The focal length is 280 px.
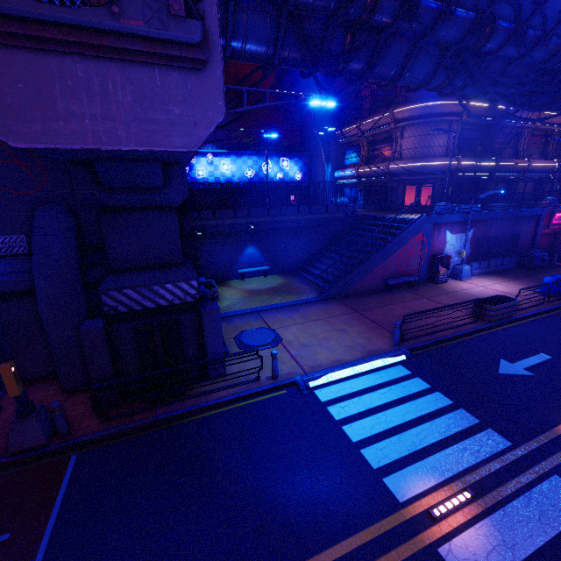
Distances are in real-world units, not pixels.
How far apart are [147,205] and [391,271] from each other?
15228mm

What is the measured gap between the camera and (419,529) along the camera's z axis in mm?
5566

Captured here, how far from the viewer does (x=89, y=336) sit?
8086 millimetres

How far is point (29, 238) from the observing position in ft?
30.7

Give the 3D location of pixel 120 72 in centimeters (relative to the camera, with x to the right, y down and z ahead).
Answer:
(-297, -386, 520)

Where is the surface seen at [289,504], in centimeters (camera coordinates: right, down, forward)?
(20, 486, 608)

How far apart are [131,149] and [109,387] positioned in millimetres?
7060

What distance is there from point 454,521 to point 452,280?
58.4ft

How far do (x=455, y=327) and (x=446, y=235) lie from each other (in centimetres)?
929

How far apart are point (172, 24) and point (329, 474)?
950 centimetres

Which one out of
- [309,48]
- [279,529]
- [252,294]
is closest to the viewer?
[279,529]

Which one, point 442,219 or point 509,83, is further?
point 442,219

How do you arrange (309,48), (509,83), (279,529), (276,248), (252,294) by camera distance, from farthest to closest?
(276,248) > (252,294) > (509,83) > (309,48) > (279,529)

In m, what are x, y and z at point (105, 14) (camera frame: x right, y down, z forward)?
(-2.63, -4.00, 4.21)

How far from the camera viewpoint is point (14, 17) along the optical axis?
400cm

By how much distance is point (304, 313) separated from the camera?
1530 cm

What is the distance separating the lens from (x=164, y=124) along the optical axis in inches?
223

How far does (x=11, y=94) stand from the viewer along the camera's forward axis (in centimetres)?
475

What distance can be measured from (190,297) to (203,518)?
5.90m

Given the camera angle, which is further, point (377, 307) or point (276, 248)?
point (276, 248)

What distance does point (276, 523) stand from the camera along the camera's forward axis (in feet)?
18.8

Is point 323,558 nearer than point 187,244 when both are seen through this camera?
Yes

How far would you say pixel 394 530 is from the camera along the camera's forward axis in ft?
18.2
